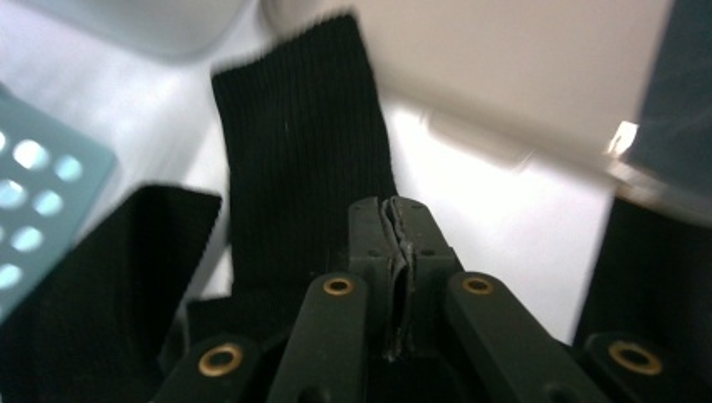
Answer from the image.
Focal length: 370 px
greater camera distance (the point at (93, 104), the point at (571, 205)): The point at (93, 104)
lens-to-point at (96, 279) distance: 12.9 centimeters
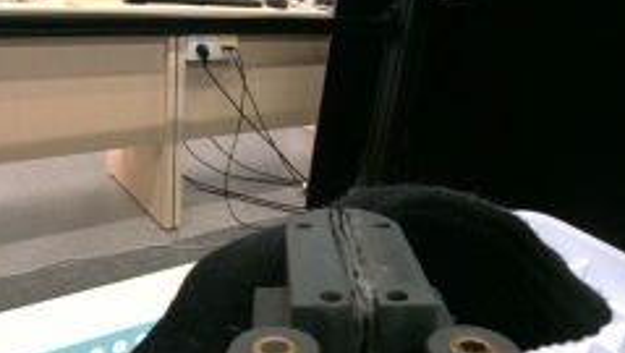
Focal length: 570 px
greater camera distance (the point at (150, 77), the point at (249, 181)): The point at (249, 181)
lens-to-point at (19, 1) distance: 137.1 centimeters
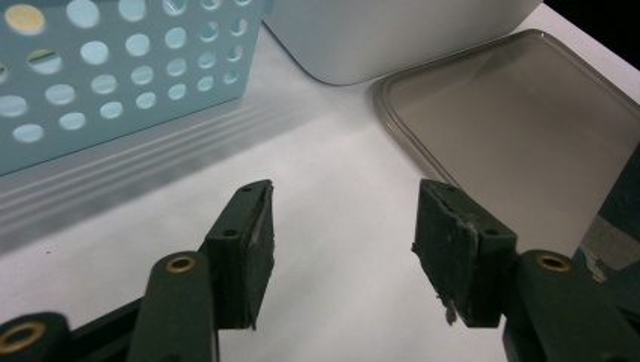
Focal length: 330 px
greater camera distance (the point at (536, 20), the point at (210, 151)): The point at (536, 20)
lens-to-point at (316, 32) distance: 19.7 centimeters
